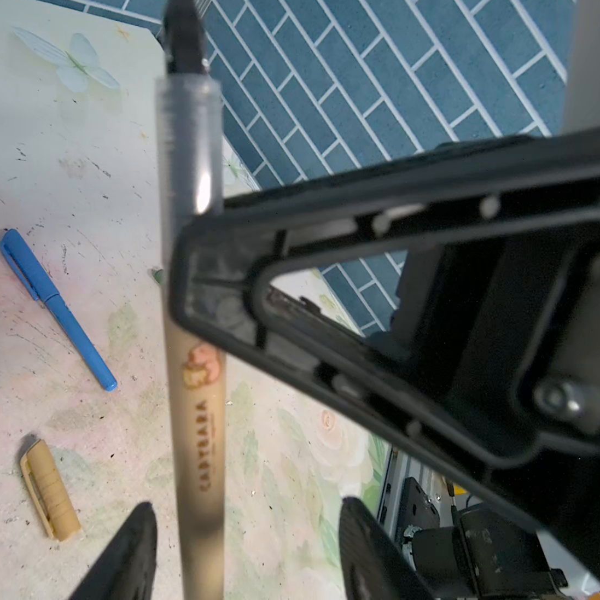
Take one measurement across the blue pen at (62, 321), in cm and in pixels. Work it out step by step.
Physical span ≈ 13.4 cm
Opposite edges: (4, 234), (110, 391)
Span in the image = √((110 − 4)² + (391 − 234)²) = 189 px
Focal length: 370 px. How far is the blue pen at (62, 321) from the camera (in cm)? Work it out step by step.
Distance = focal length × physical span / span in the image = 370 × 13.4 / 189 = 26.2 cm
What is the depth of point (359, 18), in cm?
51.2
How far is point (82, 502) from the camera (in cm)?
23.9
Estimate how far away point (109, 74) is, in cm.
45.7
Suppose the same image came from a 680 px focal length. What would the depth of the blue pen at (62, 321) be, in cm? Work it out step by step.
Distance = focal length × physical span / span in the image = 680 × 13.4 / 189 = 48.2 cm
